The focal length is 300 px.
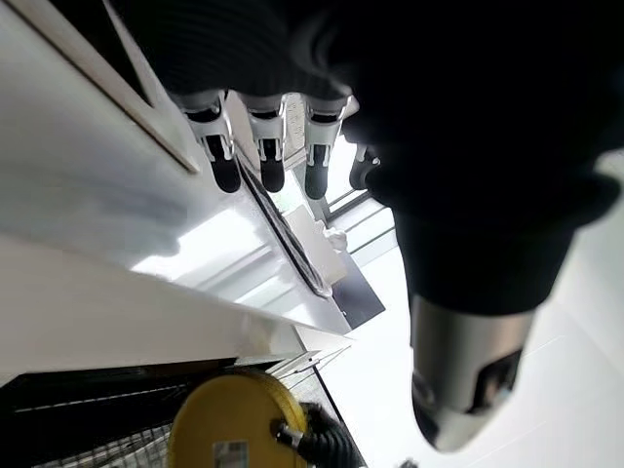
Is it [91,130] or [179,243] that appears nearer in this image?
[91,130]

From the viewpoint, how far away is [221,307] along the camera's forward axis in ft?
0.451

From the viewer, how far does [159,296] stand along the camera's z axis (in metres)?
0.104

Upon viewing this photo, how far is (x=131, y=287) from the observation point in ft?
0.297

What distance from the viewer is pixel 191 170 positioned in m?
0.171

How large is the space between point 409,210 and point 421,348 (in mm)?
42

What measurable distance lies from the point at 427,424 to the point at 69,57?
6.35 inches

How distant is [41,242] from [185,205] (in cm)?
8.2

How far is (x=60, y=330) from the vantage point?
0.094 metres

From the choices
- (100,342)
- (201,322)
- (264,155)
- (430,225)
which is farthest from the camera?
(264,155)

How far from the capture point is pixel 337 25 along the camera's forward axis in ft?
0.175

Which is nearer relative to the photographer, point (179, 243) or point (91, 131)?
point (91, 131)

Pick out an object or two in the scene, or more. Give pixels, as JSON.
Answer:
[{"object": "plate", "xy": [235, 424]}]

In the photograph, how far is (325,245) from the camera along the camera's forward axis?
1.053 meters

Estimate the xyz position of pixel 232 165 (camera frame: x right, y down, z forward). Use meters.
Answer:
(-0.045, -0.046, 0.165)

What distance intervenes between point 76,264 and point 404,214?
0.250 feet

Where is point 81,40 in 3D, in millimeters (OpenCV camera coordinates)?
(-83, -74, 107)

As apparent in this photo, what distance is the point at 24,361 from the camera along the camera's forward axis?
3.81 inches
